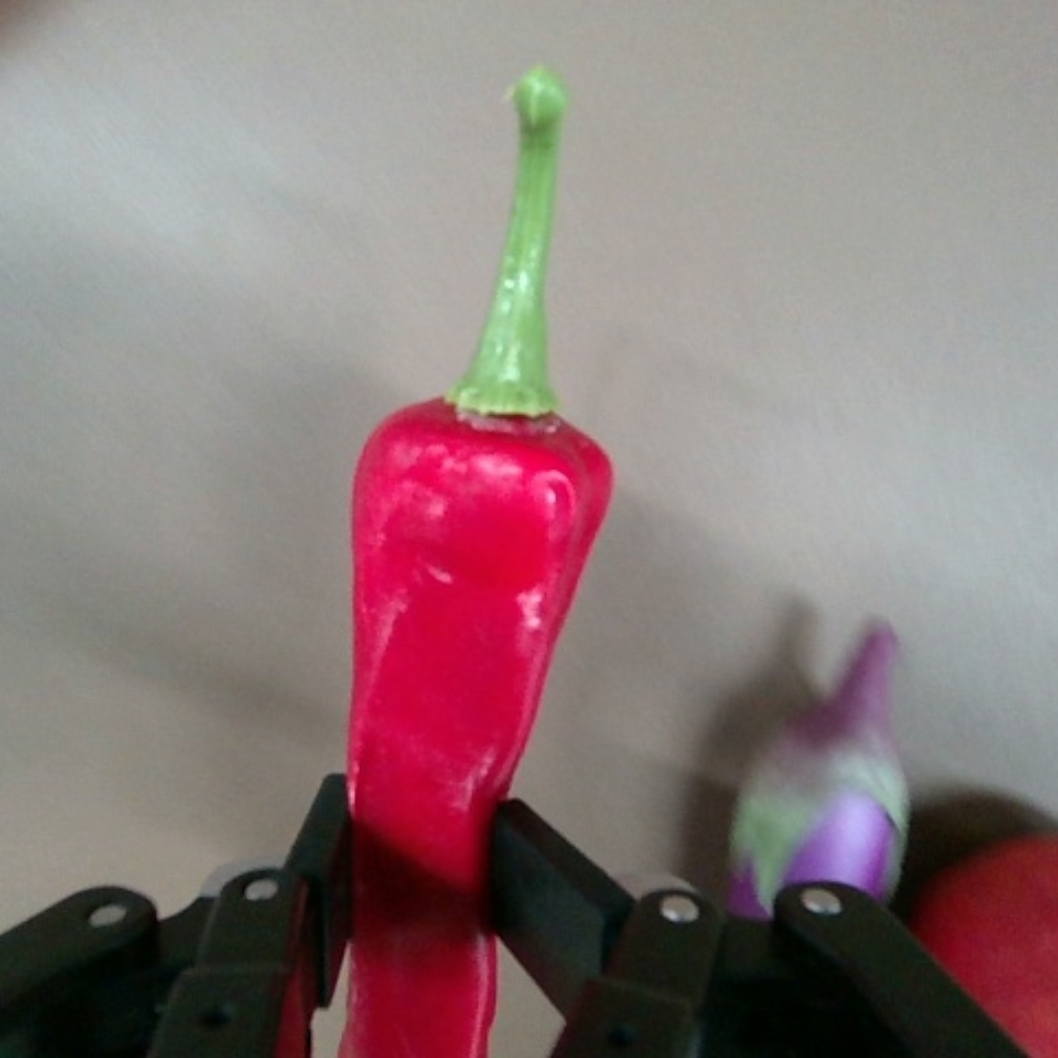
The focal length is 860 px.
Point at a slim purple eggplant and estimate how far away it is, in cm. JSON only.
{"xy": [823, 799], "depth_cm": 18.9}
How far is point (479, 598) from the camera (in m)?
0.12
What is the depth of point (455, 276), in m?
0.22
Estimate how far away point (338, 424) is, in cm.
22.4
